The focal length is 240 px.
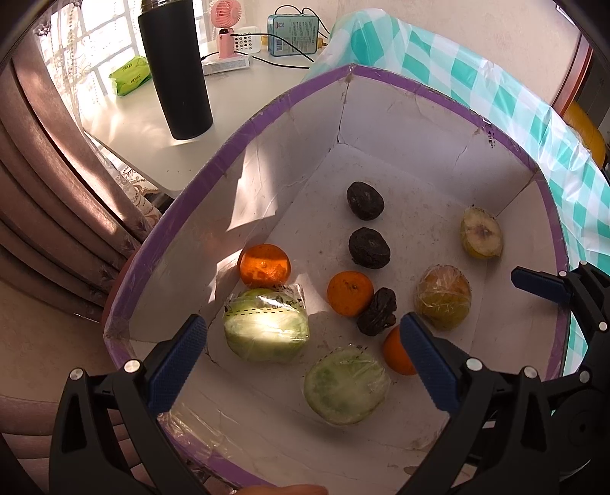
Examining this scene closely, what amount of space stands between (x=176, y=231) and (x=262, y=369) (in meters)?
0.133

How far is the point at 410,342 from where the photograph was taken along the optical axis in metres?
0.095

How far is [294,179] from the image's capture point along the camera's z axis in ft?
0.762

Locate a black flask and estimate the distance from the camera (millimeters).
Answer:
[174,68], 178 millimeters

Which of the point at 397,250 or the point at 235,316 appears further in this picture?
the point at 397,250

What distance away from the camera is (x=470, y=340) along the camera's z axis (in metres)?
0.186

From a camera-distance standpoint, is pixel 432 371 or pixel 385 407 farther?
pixel 385 407

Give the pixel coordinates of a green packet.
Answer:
(129, 75)

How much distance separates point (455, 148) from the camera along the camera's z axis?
21.3 cm

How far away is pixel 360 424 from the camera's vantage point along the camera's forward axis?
0.516 ft

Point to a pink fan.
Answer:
[226, 28]

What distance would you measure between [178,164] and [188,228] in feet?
0.615

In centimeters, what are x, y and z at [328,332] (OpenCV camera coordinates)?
(2.1, 7.1, 19.3)

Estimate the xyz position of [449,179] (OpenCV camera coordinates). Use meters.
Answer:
(0.184, -0.090, 0.246)

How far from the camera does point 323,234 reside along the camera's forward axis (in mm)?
232

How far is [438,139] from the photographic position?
0.217m

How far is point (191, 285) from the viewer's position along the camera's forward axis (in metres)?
0.143

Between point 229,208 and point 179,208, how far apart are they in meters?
0.046

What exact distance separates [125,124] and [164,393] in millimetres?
488
